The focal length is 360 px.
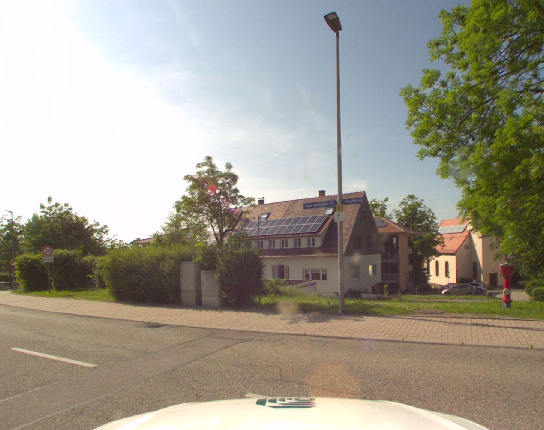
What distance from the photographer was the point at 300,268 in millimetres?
36028

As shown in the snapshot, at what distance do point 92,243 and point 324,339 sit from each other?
3544cm

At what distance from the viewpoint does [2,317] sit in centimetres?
1244

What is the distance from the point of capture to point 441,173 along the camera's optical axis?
13.4m

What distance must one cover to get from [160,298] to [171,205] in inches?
138

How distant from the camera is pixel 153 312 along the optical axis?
1136 centimetres

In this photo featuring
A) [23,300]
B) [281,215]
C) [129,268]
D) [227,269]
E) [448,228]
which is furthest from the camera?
[448,228]

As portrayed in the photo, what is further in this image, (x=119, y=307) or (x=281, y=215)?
(x=281, y=215)

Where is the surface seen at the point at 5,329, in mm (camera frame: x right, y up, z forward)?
(-7078, -3008, 9553)

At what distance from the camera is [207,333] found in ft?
26.2

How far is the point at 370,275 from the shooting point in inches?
1546

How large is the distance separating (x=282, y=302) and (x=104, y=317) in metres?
5.76

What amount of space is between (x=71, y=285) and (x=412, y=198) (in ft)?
226

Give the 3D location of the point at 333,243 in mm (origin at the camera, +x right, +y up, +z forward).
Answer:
(5884, -2766, 34679)

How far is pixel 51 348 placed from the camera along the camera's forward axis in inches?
270

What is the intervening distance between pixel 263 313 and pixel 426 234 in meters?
76.7

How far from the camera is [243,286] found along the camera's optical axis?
11.8m

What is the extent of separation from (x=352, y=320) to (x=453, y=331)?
233 centimetres

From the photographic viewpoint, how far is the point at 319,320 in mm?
8553

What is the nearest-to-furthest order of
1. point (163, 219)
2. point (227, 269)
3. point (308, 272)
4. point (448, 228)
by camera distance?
1. point (227, 269)
2. point (163, 219)
3. point (308, 272)
4. point (448, 228)

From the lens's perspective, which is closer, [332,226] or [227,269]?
[227,269]

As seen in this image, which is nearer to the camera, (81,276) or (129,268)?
(129,268)

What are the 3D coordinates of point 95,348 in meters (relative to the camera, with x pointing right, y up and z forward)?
(-3.38, -2.51, 6.79)
